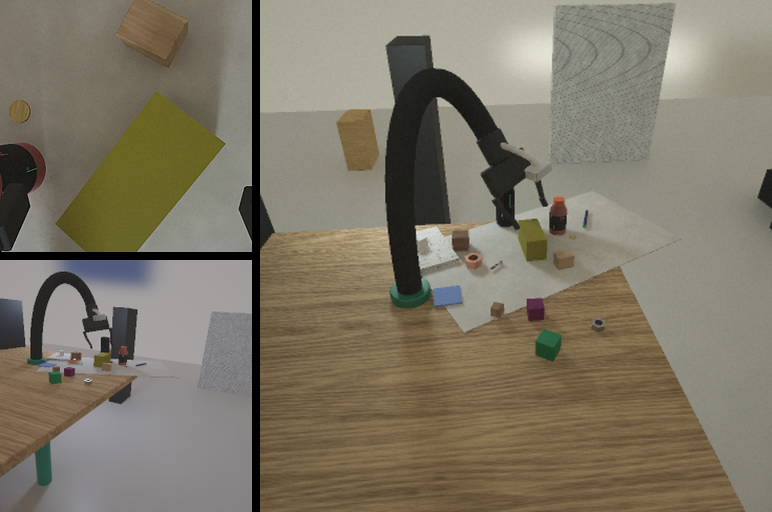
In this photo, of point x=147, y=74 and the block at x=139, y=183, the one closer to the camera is the block at x=139, y=183.
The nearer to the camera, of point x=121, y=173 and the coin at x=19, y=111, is point x=121, y=173.
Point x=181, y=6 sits nine inches from the camera.
